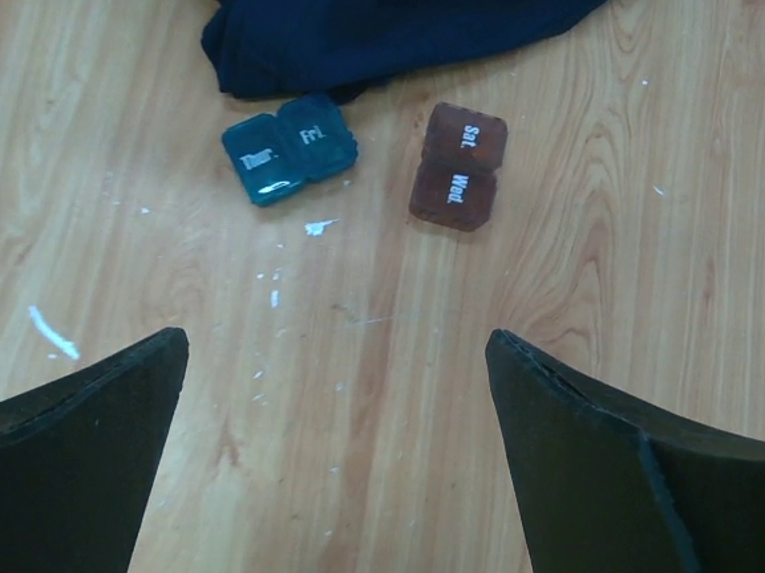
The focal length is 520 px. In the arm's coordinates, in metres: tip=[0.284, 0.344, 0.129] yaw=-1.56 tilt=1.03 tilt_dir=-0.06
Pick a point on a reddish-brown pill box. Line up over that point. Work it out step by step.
Reddish-brown pill box: at (465, 139)
Where the gripper would land: (316, 349)
Offset right in the image ≈ 0.071 m
Offset up in the image ≈ 0.102 m
Image right, in the arm's axes = (cos(yaw), sin(yaw)) = (cos(-1.56), sin(-1.56)) = (0.011, -1.000)
Image up, in the arm's axes = (-sin(yaw), cos(yaw)) = (1.000, 0.011)
Move = offset right × image right + offset up × image up = 0.071 × (0.011, -1.000) + 0.102 × (1.000, 0.011) = (0.103, -0.070) m
Target = tip + move = (0.284, 0.344) + (0.103, -0.070) = (0.387, 0.274) m
Distance to move = √(0.103² + (-0.070)²) = 0.125 m
Lined up before moving (within 0.02 m)? 0.125 ≥ 0.02, so no
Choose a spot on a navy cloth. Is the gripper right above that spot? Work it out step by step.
Navy cloth: at (300, 25)
Where the gripper would land: (316, 349)
Offset right in the image ≈ -0.011 m
Offset up in the image ≈ 0.139 m
Image right, in the arm's axes = (cos(yaw), sin(yaw)) = (cos(-1.56), sin(-1.56)) = (0.011, -1.000)
Image up, in the arm's axes = (-sin(yaw), cos(yaw)) = (1.000, 0.011)
Move = offset right × image right + offset up × image up = -0.011 × (0.011, -1.000) + 0.139 × (1.000, 0.011) = (0.139, 0.013) m
Target = tip + move = (0.284, 0.344) + (0.139, 0.013) = (0.423, 0.357) m
Distance to move = √(0.139² + 0.013²) = 0.140 m
Lined up (within 0.02 m)? 0.140 ≥ 0.02, so no
